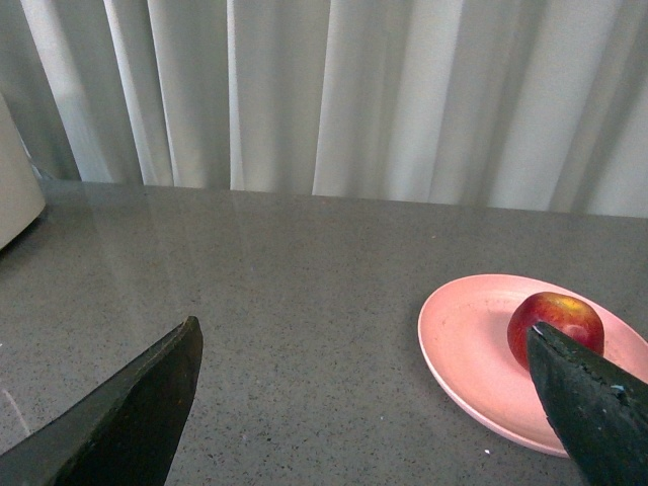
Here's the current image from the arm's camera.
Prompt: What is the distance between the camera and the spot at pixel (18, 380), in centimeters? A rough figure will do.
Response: 38 centimeters

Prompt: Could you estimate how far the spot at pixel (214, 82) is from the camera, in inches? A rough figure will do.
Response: 26 inches

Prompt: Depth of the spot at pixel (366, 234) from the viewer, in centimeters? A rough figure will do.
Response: 63 centimeters

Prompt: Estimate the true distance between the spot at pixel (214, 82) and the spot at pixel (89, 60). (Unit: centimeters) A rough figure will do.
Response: 21 centimeters

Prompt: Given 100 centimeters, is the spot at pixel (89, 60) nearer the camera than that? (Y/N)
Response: Y

